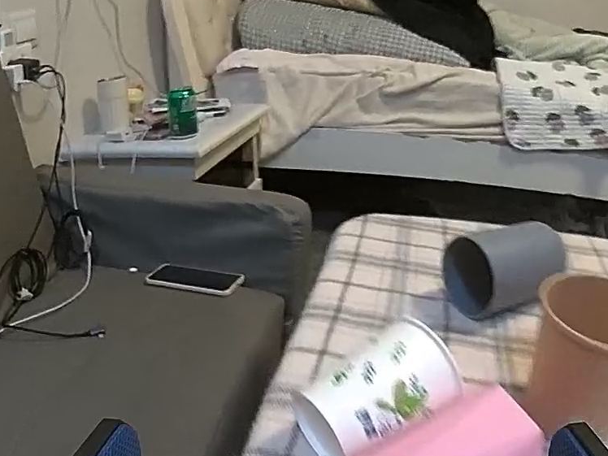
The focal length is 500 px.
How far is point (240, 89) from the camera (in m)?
1.48
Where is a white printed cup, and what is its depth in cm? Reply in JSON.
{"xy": [382, 390], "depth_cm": 26.7}
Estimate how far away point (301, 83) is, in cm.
144.1
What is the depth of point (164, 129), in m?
1.10
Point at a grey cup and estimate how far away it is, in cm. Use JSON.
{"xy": [504, 268], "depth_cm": 39.1}
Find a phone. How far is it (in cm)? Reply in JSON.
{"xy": [195, 280], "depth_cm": 84.0}
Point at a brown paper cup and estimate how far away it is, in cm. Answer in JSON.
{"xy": [593, 349], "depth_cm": 25.2}
